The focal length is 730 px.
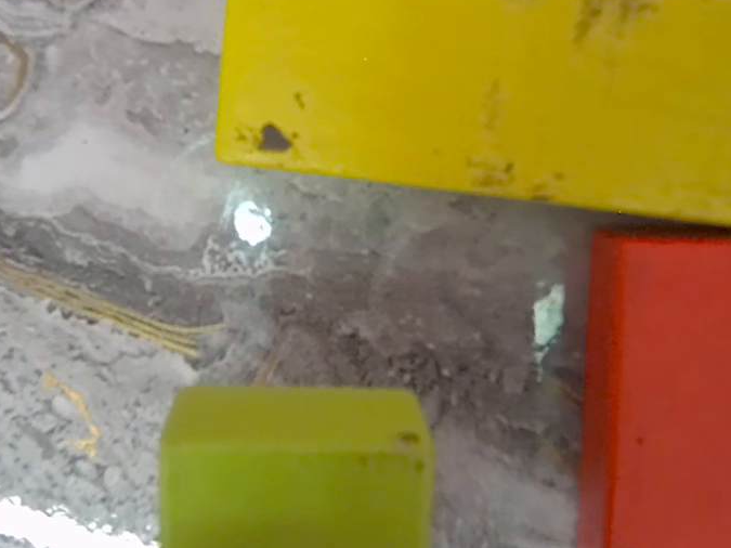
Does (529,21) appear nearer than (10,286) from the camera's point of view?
Yes

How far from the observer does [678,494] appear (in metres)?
0.112

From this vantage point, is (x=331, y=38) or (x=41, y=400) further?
(x=41, y=400)

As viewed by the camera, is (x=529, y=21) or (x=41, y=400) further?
(x=41, y=400)

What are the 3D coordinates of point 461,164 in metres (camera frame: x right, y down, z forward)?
(0.013, -0.015, 0.103)

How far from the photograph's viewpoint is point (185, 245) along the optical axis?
0.394 feet

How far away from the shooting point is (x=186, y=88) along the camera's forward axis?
11.5cm

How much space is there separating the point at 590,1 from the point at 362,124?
33 millimetres

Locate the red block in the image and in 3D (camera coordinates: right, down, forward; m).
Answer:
(706, 445), at (0.047, 0.022, 0.110)

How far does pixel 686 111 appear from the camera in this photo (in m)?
0.102

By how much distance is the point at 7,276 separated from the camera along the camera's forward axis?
0.122 m

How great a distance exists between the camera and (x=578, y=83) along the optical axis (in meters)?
0.101

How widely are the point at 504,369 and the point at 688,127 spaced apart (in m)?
0.044

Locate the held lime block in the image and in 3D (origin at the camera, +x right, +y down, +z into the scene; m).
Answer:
(294, 511), at (-0.008, 0.024, 0.080)

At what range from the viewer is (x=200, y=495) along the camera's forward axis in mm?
79

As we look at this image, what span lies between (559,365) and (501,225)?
0.077 feet

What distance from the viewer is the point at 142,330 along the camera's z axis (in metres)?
0.123

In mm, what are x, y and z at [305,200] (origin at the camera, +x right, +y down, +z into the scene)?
(-10, -11, 118)

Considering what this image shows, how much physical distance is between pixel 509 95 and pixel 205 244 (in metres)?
0.053
